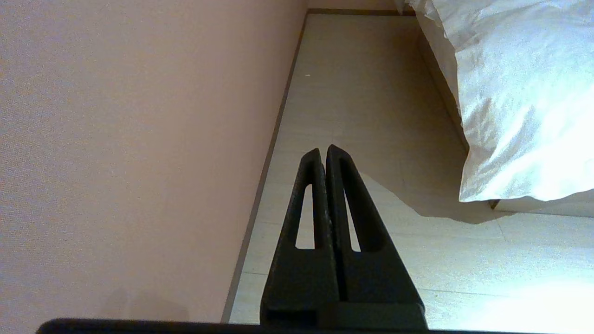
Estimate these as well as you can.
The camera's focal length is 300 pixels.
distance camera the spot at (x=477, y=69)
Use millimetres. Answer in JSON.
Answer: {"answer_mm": 769}
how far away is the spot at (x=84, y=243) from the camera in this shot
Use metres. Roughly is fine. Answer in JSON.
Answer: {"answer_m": 0.33}
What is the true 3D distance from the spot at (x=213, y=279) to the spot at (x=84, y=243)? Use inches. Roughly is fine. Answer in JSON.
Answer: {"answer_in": 17}
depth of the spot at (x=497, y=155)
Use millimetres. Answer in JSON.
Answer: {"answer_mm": 797}
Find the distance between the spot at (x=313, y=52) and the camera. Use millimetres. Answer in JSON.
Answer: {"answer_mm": 2062}
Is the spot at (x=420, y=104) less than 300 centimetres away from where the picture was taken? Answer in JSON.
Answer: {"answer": true}
